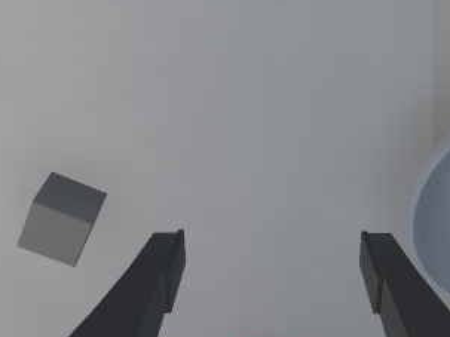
Which is farther away in this picture, the surface at 282,2 or the surface at 312,229? Answer: surface at 312,229
What's the z-distance of the block located at 61,219 from the camera, in millimetres? Answer: 344
what depth is the surface at 245,196 at
In millimetres, please. Answer: 372
what depth is the surface at 326,189 at
In millimetres, please. Answer: 365
Estimate the camera's range to the surface at 256,204. In millimetres, please. Answer: 374
distance the surface at 282,2 and the block located at 61,219
In millimetres, please. Answer: 178
The surface at 52,173: more than 800 mm from the lens or not? Answer: no
